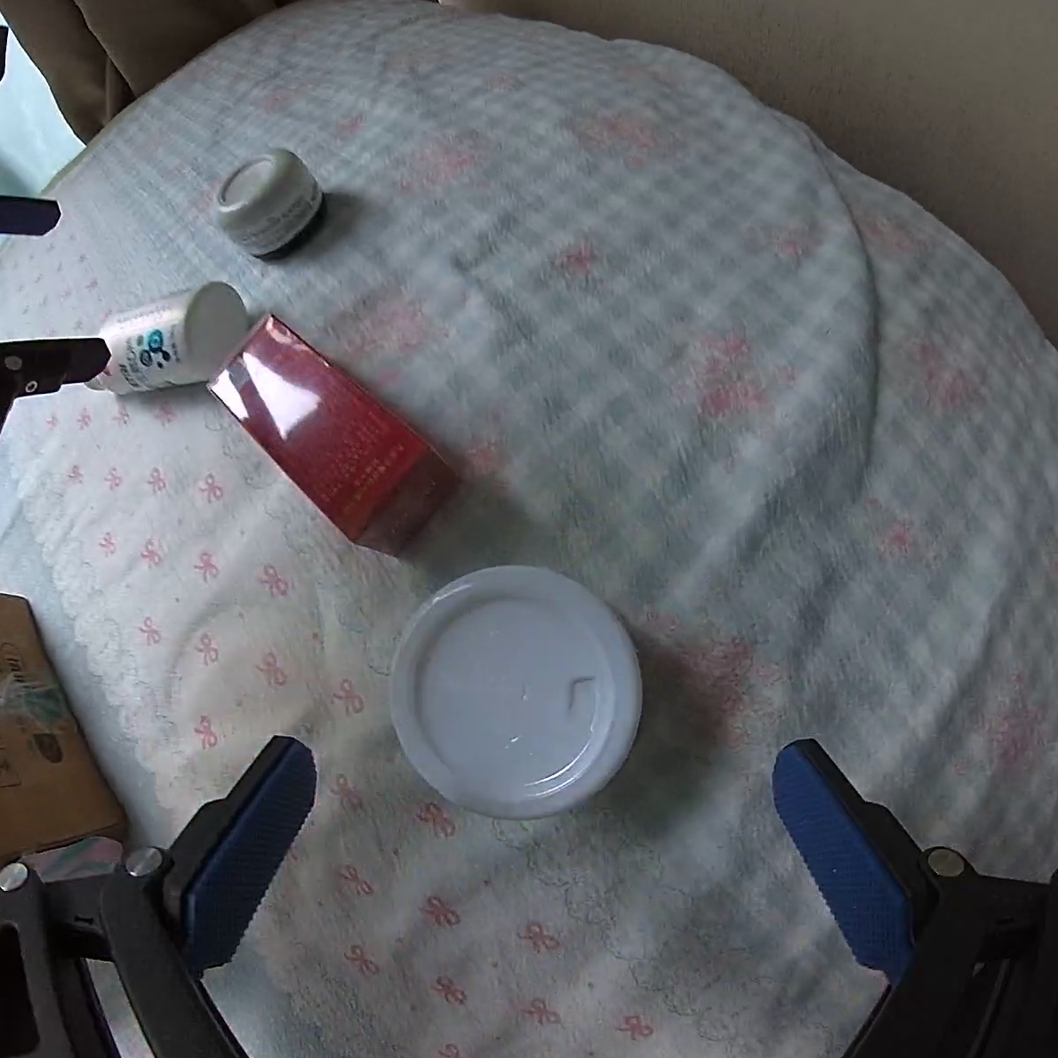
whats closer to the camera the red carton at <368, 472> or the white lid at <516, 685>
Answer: The white lid is closer.
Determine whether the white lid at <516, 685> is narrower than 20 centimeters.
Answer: yes
